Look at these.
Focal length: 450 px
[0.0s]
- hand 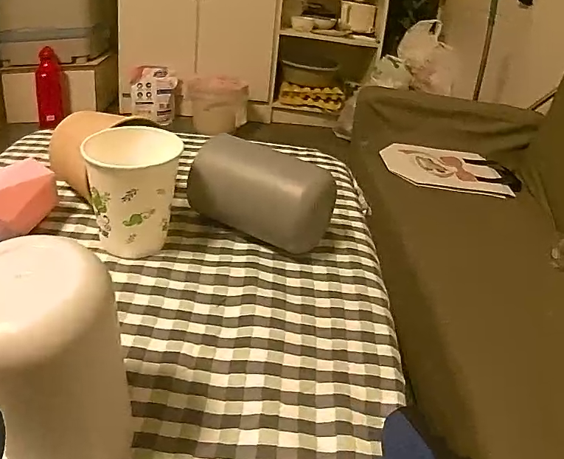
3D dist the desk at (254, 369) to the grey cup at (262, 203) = 13 centimetres
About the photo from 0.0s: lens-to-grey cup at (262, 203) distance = 34 centimetres
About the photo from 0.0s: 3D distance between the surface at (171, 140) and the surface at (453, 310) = 53 centimetres
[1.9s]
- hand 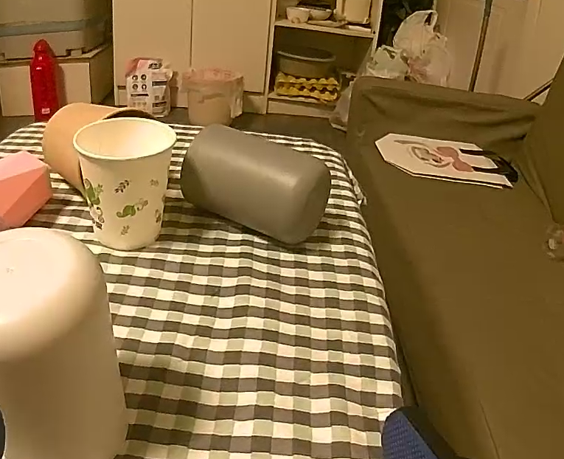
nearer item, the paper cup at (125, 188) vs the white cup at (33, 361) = The white cup
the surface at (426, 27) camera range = 197 centimetres
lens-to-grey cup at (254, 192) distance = 34 centimetres
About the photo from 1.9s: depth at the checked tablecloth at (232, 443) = 21 centimetres
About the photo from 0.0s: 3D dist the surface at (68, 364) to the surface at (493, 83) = 183 centimetres
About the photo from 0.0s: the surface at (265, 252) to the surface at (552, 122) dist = 109 centimetres
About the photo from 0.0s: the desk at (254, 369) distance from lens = 25 centimetres
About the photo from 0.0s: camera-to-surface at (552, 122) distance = 107 centimetres
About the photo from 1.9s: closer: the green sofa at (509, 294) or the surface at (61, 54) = The green sofa at (509, 294)
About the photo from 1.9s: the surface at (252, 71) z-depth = 201 centimetres
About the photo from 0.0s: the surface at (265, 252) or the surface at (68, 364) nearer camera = The surface at (68, 364)
